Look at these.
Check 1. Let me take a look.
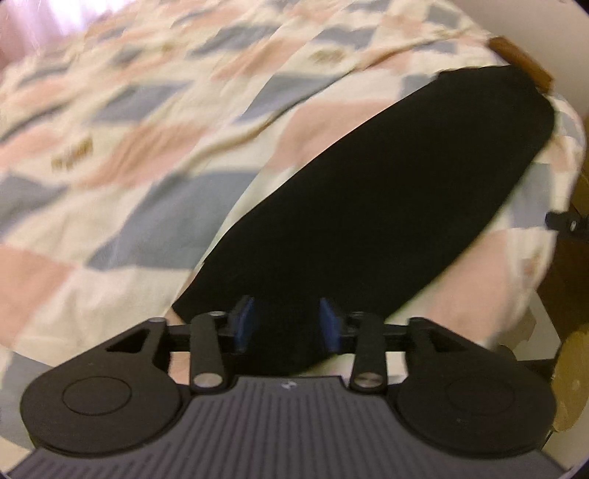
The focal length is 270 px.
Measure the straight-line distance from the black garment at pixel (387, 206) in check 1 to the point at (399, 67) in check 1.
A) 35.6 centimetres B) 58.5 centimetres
A
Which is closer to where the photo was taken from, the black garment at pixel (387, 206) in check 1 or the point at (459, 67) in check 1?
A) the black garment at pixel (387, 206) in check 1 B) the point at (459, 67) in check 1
A
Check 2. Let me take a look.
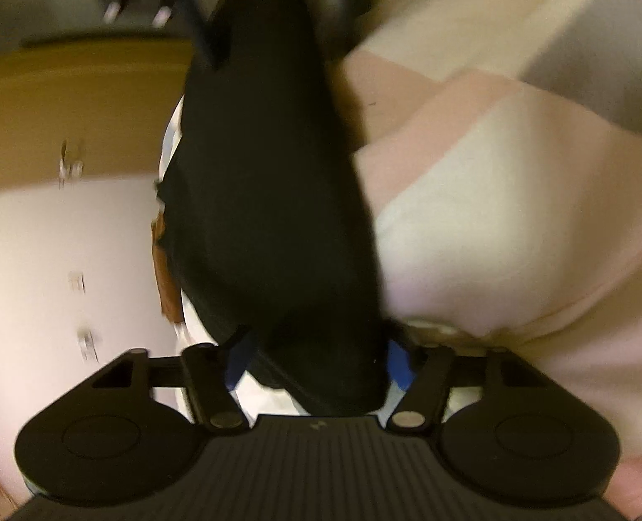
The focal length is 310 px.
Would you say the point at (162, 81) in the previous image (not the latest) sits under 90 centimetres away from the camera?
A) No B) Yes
B
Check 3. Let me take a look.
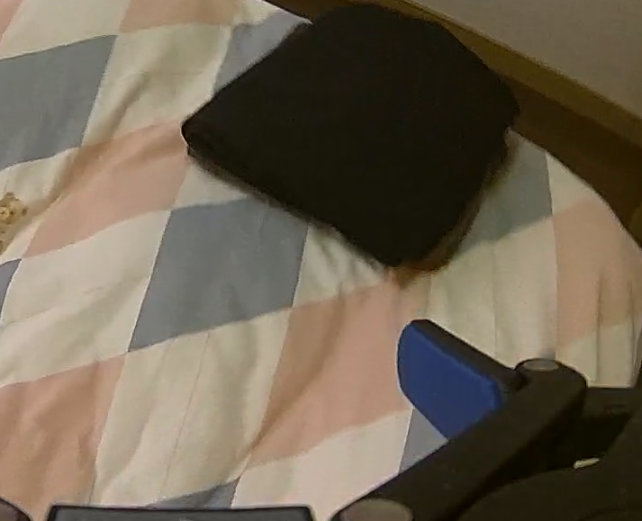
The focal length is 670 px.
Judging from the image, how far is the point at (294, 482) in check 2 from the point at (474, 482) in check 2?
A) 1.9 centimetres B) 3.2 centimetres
B
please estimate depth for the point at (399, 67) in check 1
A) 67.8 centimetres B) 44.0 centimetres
B
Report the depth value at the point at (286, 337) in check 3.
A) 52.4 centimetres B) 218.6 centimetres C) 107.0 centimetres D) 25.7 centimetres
A
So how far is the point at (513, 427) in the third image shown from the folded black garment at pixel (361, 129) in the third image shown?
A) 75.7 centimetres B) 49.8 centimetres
B
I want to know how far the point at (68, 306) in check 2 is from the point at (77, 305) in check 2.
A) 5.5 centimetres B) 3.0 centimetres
A
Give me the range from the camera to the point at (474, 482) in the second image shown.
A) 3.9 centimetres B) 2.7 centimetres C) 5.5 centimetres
A
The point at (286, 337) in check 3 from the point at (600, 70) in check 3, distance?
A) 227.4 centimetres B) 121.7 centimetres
B
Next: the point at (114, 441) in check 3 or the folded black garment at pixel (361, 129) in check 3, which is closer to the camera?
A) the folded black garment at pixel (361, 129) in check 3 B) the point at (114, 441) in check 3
B
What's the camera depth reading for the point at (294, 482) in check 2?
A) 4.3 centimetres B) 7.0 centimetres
A
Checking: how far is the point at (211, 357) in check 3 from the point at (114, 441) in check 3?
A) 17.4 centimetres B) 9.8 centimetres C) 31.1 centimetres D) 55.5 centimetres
B
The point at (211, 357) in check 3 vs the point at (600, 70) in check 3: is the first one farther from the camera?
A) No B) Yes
A
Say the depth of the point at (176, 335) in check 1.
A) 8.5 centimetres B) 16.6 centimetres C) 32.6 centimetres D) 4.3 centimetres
A
